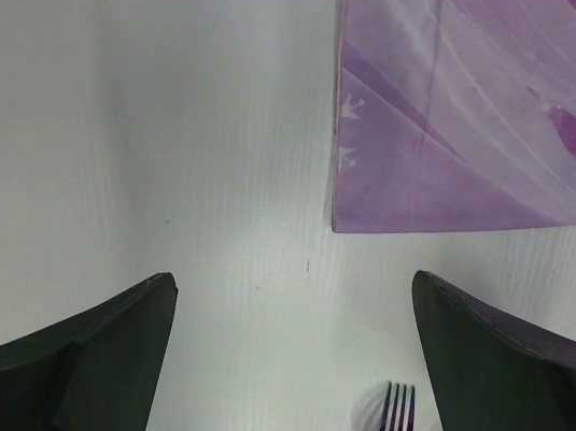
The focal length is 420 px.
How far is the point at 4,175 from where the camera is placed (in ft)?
0.729

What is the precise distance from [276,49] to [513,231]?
177 mm

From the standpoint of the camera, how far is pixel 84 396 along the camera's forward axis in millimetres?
85

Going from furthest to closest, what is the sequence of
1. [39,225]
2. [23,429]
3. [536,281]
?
1. [536,281]
2. [39,225]
3. [23,429]

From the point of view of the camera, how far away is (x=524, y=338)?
8.4 cm

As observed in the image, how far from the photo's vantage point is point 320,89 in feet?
0.729

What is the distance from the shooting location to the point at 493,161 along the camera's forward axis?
237 millimetres

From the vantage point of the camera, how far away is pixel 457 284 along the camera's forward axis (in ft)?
0.872

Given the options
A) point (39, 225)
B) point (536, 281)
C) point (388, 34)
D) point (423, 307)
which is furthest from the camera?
point (536, 281)

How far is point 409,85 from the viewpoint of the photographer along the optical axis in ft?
0.723

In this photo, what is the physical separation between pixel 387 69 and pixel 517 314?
0.599 ft

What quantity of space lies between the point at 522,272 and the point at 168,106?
23.6 cm

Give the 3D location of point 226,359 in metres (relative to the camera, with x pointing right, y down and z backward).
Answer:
(-0.040, 0.094, -0.270)

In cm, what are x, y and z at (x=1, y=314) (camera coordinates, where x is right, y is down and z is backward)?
(-17.0, 5.9, -24.7)

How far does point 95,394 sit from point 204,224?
15.4 cm

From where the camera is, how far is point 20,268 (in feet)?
0.784

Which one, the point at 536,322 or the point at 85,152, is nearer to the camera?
the point at 85,152

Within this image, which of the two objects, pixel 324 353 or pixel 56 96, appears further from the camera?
pixel 324 353

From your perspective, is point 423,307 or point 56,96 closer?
point 423,307

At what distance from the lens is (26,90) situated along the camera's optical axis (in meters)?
0.210

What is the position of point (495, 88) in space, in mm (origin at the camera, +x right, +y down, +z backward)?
(111, -68, -224)

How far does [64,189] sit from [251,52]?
124 mm

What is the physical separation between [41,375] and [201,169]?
0.167 meters
